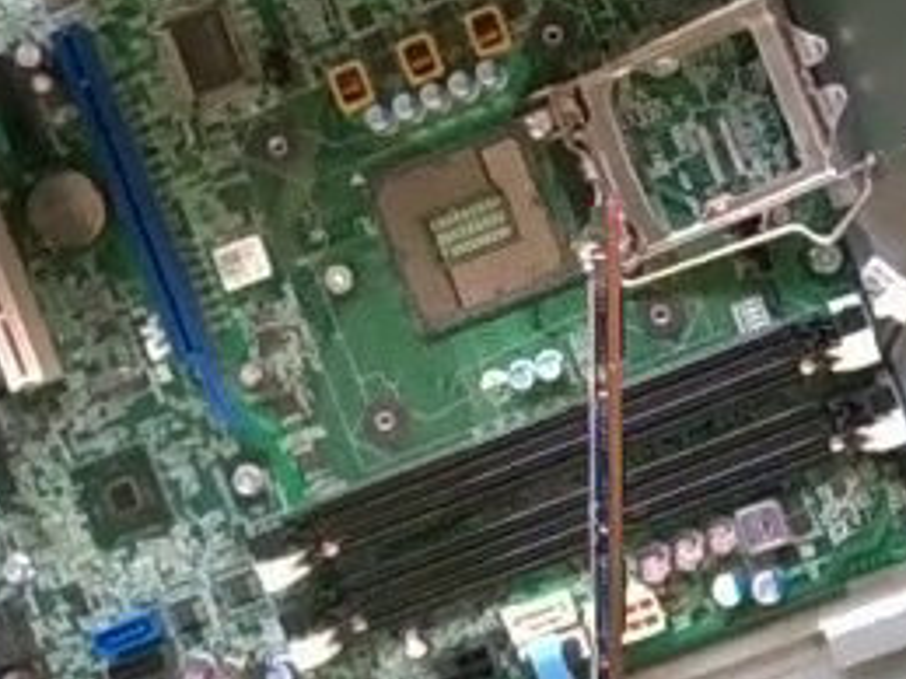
Input: depth of the processor chip at pixel x=466, y=225
Tell me briefly.
Output: In this image, the depth of the processor chip at pixel x=466, y=225 is roughly 349 mm.
Input: Looking at the picture, what's the actual width of the processor chip at pixel x=466, y=225? Tell me briefly.
Output: For the processor chip at pixel x=466, y=225, the width is 41 mm.
